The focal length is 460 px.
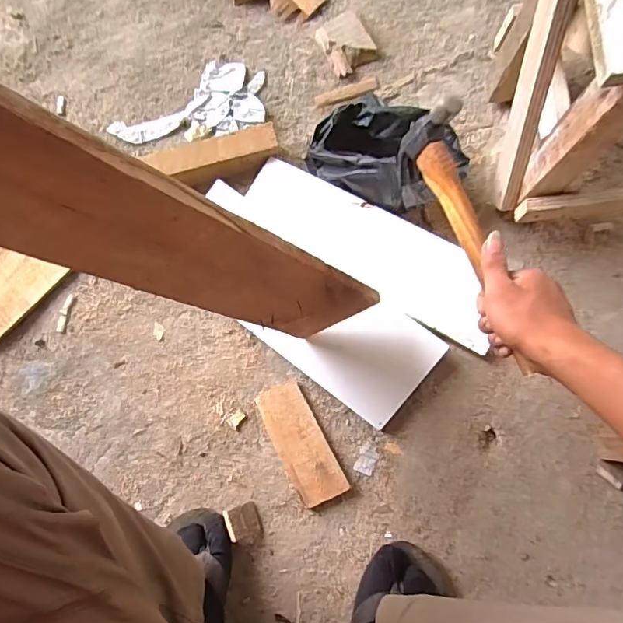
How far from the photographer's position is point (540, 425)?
2.160 feet

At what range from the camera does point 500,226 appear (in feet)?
2.40

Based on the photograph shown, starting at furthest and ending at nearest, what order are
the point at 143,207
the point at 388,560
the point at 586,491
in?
the point at 586,491, the point at 388,560, the point at 143,207

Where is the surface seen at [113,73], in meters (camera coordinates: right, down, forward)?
(-0.340, -0.389, 0.797)

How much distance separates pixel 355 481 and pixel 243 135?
0.54m

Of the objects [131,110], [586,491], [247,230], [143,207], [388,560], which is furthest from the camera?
[131,110]

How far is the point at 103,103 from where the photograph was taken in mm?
782

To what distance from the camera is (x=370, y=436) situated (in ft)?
2.12

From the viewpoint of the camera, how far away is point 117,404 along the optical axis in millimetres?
629

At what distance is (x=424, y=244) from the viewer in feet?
2.32

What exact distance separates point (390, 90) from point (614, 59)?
1.218 ft

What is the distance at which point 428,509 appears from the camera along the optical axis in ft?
2.00

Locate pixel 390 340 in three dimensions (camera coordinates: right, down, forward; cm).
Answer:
(10.2, 4.7, 65.6)

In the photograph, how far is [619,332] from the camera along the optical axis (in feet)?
2.32

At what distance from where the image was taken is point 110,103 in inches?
30.81

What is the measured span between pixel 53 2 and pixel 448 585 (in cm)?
110.8

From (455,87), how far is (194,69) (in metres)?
0.41

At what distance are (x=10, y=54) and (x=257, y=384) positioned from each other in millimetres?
721

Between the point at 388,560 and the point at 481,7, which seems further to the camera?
the point at 481,7

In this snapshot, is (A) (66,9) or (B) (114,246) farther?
(A) (66,9)

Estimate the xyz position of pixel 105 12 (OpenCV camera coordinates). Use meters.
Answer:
(-0.360, -0.498, 0.826)

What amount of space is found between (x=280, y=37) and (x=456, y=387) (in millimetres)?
623

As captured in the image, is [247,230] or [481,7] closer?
[247,230]
